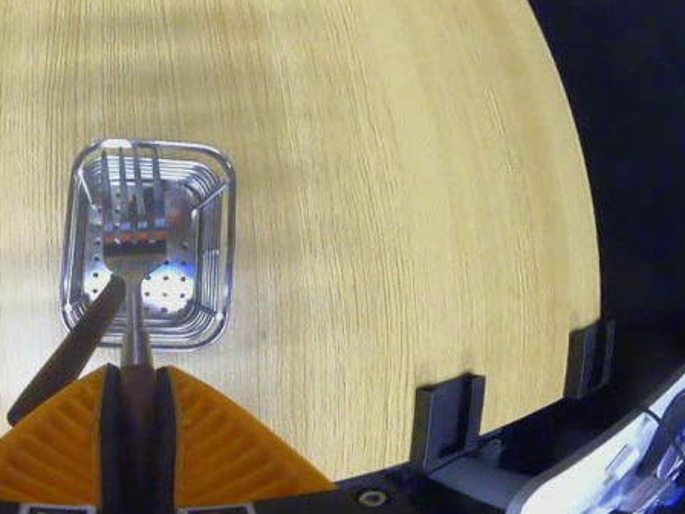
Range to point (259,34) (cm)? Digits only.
33.3
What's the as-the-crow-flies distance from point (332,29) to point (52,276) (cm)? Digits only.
29.4
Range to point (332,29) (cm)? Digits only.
35.8
